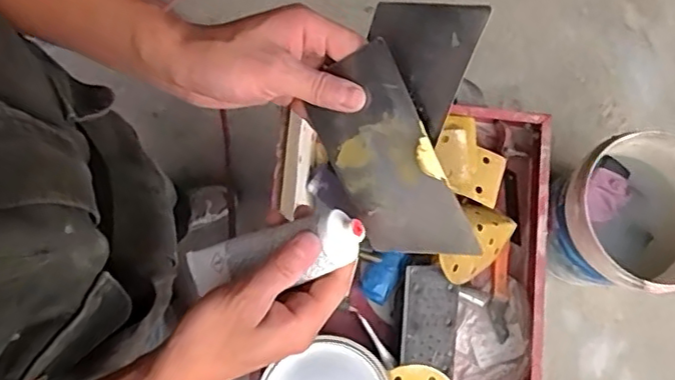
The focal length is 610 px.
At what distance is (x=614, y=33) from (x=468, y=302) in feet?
3.808

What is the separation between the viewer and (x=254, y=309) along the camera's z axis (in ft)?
1.169

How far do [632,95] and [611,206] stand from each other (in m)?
0.431

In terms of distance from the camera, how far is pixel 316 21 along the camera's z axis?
1.215ft

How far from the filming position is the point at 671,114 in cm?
154.5

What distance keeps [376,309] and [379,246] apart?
0.382 m

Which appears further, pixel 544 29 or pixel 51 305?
pixel 544 29

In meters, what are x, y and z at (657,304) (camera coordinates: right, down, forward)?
(0.801, 0.287, 1.530)

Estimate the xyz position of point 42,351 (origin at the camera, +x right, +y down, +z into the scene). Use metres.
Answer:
(-0.178, 0.098, 0.369)

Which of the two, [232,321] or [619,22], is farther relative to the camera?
[619,22]

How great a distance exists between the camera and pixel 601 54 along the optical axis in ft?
5.202

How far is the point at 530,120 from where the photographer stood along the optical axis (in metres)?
0.781

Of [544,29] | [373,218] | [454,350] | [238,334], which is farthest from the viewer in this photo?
[544,29]

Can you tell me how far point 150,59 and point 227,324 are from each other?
166 mm

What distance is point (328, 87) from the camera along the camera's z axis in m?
0.373

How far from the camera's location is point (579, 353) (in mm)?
1452

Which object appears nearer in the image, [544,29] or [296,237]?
[296,237]

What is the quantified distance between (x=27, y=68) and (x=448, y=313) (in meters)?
0.529

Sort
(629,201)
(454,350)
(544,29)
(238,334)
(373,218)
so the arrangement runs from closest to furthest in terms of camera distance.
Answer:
(238,334), (373,218), (454,350), (629,201), (544,29)

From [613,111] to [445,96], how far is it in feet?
4.554

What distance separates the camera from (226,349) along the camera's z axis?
35.4 centimetres

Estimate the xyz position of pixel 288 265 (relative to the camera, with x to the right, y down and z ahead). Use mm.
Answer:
(-29, 45, 365)

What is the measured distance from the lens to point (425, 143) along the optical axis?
1.199 ft
